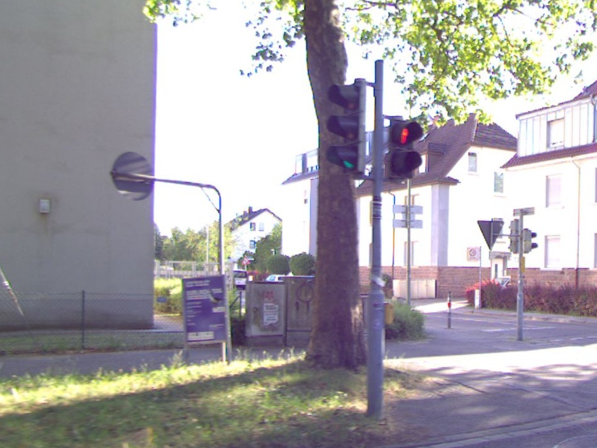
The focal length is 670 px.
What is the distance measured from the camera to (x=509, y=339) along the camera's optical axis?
15639 millimetres

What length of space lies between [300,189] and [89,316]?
47694 mm

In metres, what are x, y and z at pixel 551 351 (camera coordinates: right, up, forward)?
(5.20, -2.51, 13.05)

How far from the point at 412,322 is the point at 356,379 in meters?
9.09

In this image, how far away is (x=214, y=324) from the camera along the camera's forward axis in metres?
9.32

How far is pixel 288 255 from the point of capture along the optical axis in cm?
5583

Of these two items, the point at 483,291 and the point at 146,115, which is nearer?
the point at 146,115

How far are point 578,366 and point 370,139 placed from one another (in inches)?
261

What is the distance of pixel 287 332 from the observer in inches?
558

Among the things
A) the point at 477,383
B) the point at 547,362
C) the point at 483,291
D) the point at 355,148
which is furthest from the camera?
the point at 483,291

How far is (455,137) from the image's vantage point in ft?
145

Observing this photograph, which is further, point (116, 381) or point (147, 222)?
point (147, 222)

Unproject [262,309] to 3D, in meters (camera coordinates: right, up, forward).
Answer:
(-0.72, -1.70, 14.02)

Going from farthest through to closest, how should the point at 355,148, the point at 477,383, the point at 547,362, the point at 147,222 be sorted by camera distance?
the point at 147,222, the point at 547,362, the point at 477,383, the point at 355,148

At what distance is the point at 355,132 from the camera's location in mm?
6156

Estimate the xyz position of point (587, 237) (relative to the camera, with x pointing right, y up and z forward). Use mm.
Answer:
(13836, -584, 30347)

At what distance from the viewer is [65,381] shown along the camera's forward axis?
781cm

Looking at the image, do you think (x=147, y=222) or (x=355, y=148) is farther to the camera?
(x=147, y=222)

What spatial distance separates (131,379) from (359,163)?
3.49 m

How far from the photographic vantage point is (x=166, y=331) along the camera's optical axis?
51.1ft

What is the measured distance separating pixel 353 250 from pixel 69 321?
10.2m

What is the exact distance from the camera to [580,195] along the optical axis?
101 ft

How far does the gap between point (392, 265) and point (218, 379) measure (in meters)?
39.3
